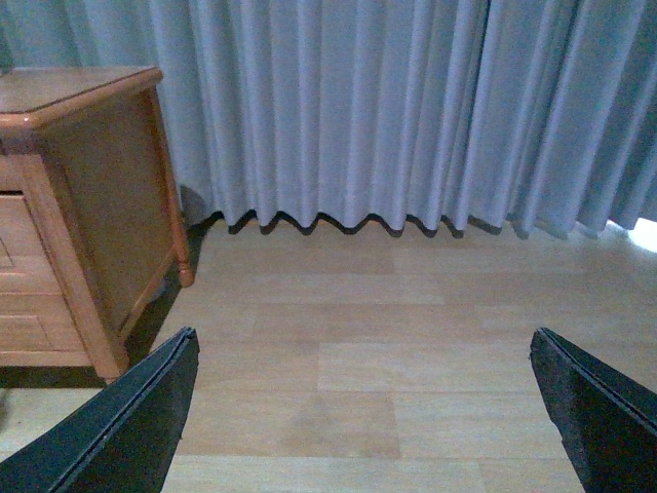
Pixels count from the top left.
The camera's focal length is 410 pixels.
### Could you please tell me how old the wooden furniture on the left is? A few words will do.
Can't tell from the photo.

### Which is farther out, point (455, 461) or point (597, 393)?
Point (455, 461)

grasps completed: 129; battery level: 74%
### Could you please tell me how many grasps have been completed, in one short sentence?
129 grasps have been completed.

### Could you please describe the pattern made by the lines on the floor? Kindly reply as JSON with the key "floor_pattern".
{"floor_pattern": "rectangular grid of tile-like joints"}

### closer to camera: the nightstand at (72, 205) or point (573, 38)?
The nightstand at (72, 205)

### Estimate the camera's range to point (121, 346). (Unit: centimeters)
65.7 cm

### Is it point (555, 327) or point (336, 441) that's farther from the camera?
Point (555, 327)

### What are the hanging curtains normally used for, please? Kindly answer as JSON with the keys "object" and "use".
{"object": "curtains", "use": "blocking light and giving privacy"}

